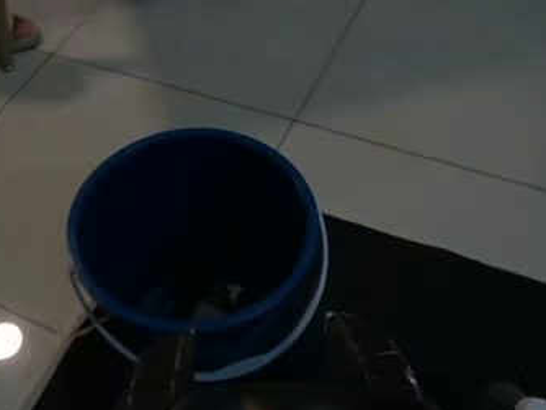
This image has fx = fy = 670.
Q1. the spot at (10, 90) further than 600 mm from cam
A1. Yes.

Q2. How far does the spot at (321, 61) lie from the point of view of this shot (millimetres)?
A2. 1280 mm.

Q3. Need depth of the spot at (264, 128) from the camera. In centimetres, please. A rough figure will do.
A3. 117 cm.

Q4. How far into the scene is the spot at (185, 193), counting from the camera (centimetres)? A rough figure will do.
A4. 81 cm.

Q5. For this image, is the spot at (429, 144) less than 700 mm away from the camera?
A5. No.

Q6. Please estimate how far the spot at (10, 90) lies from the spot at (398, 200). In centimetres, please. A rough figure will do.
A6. 76 cm.

